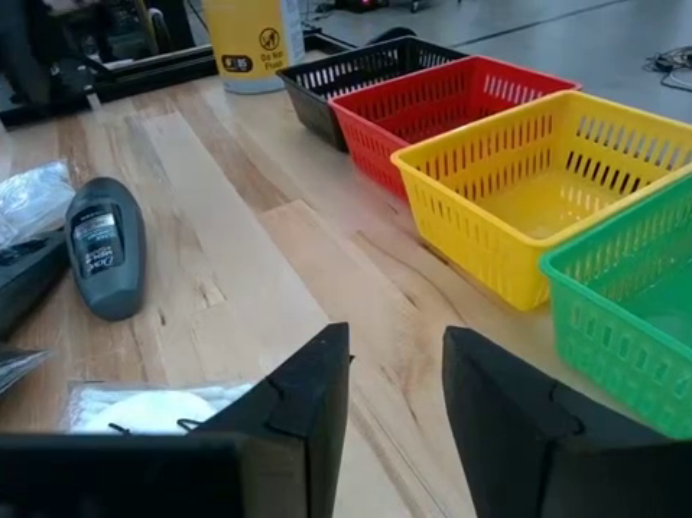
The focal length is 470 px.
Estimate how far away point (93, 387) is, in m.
0.209
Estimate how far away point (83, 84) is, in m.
0.571
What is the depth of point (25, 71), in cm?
27.3
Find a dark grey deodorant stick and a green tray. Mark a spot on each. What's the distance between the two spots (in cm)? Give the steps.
Dark grey deodorant stick: pixel (106, 228), depth ≈ 28.5 cm
Green tray: pixel (684, 282), depth ≈ 25.1 cm
Difference across the image ≈ 32.9 cm
Depth difference = 28.5 − 25.1 = 3.4 cm
Straight-line distance = √(difference across the image² + depth difference²) = √(32.9² + 3.4²) = 33.1 cm
